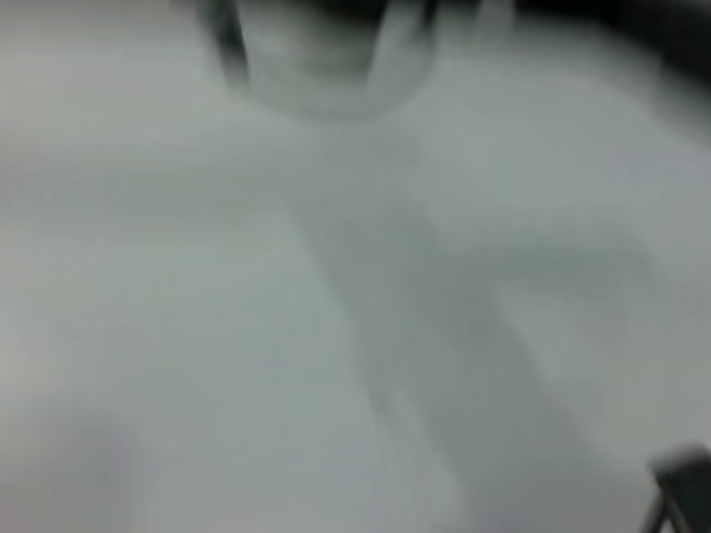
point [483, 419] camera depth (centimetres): 41
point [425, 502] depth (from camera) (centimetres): 37
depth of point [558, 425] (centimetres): 41
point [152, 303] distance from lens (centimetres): 46
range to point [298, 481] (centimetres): 38
